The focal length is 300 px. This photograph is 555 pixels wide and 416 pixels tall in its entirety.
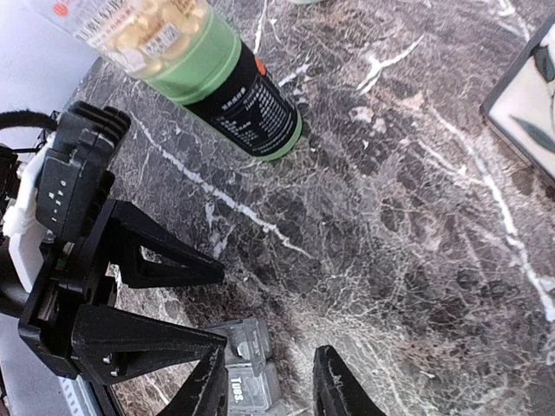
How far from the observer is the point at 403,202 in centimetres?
15.9

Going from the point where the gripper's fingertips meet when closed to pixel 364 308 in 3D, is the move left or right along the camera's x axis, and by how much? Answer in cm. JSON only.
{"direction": "right", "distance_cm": 5.3}

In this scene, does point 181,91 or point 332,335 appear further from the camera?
point 332,335

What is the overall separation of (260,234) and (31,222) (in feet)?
0.452

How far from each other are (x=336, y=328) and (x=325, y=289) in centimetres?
2.4

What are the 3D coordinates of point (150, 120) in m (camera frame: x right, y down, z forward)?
(-0.127, -0.094, 0.292)

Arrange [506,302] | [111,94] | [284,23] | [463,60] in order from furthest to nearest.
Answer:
1. [111,94]
2. [284,23]
3. [463,60]
4. [506,302]

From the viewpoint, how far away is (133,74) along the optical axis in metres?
0.111

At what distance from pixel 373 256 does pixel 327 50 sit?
159 millimetres

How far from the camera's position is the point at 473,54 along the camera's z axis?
0.501 feet

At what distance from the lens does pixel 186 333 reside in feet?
0.442

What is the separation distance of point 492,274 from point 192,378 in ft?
0.498

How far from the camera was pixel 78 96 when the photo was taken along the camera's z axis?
440mm

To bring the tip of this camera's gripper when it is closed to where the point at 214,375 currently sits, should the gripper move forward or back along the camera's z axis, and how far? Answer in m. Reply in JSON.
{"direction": "back", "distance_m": 0.018}

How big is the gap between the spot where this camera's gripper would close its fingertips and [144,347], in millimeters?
67

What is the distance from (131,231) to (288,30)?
21.1 centimetres

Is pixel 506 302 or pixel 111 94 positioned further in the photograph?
pixel 111 94

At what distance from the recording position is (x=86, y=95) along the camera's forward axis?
417mm

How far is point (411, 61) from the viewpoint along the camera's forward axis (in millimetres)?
174

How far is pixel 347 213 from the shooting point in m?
0.173

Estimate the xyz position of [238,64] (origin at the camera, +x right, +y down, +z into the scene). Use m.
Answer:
(-0.015, -0.069, 0.131)

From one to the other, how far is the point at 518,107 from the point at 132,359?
261 millimetres

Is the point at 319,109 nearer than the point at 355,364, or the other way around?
the point at 355,364

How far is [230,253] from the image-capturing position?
20.5cm

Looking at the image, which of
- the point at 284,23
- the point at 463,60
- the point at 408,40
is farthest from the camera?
the point at 284,23

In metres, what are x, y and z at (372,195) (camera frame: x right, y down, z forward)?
(0.061, -0.008, 0.169)

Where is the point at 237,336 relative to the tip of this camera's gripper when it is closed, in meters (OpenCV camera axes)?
(-0.019, 0.022, 0.067)
